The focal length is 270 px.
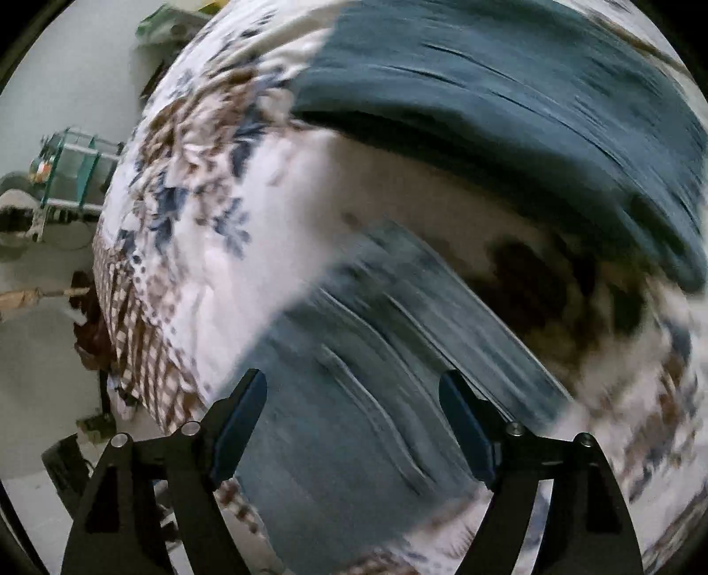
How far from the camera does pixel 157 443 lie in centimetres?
5.6

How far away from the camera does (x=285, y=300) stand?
0.239m

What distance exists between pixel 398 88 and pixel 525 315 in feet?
0.562

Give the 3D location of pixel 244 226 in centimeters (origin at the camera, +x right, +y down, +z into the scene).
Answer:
(-10.8, -7.5, 25.4)

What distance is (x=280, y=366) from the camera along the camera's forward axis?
0.238 metres

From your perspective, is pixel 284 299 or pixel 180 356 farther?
pixel 180 356

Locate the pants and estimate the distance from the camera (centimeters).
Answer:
[354,398], 21.4 centimeters

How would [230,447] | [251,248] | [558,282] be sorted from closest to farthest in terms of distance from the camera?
[230,447] → [558,282] → [251,248]

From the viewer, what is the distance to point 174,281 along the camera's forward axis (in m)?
0.297

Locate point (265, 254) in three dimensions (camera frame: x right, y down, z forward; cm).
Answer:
(-8.0, -4.4, 24.5)

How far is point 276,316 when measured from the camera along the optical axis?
242 millimetres

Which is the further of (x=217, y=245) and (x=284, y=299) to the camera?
(x=217, y=245)

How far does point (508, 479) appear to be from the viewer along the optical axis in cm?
4.7

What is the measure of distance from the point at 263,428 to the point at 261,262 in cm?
16.5

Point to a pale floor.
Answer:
(40, 354)

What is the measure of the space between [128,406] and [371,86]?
61.0 cm

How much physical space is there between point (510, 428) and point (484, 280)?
13.6 centimetres

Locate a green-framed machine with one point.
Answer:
(71, 173)

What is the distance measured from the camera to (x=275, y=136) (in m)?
0.240

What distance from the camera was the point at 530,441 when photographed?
5.9cm
